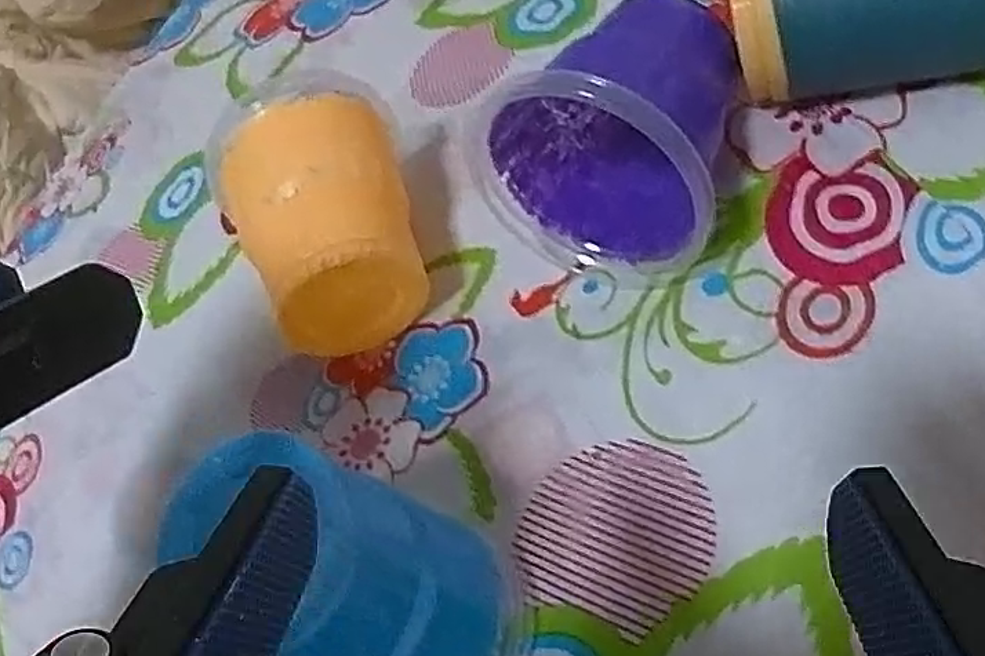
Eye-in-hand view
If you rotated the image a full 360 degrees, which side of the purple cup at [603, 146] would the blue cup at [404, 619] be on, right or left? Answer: left
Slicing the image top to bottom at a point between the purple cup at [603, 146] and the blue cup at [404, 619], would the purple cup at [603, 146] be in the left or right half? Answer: right
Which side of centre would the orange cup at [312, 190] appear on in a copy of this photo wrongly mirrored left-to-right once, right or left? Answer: right
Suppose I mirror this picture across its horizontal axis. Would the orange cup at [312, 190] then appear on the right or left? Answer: left
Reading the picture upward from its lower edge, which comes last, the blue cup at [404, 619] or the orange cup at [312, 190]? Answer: the orange cup
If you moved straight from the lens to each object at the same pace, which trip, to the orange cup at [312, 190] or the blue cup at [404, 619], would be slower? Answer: the orange cup
